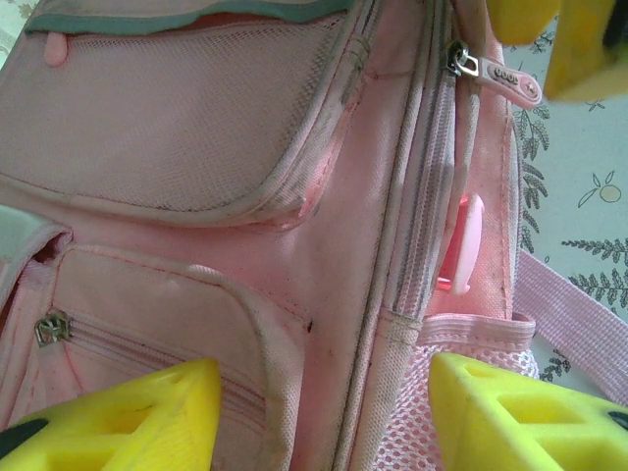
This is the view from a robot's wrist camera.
[request] From the gripper, is the soft pink student bag located at (269, 188) toward the left or right edge of the image?
[reply] left
[request] which way does the pink fabric located at (576, 324) move in the image to get to the soft pink student bag located at (269, 188), up or down?
[reply] up
[request] How do I get the metal zipper slider located at (517, 85) to the location of the soft pink student bag located at (269, 188)? Answer in camera directions: left/right, up/down, forward/back. Measure in centimetres. Use signs: + is right and up and forward.
[reply] (-8.7, -3.9, -1.4)
[request] If you use the pink fabric located at (576, 324) as a reference, is the soft pink student bag located at (269, 188) on the left or the right in the photo?
[reply] left
